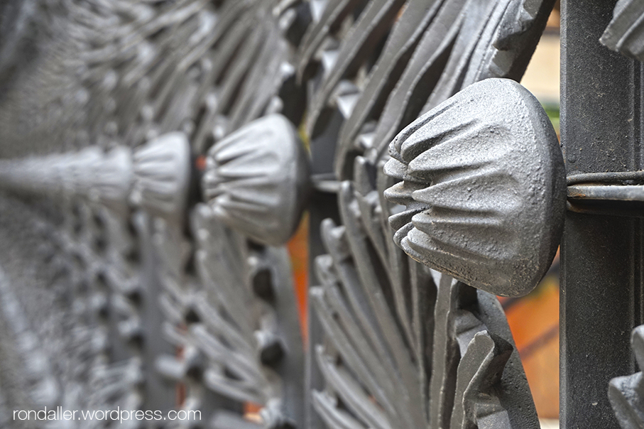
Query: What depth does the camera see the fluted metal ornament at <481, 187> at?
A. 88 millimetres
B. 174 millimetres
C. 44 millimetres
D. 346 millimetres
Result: D
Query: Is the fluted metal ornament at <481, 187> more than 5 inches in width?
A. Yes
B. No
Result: B
